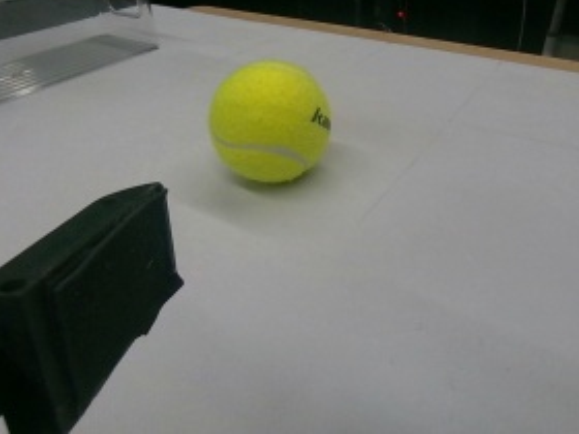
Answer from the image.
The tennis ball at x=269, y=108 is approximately 6.1 centimeters in width.
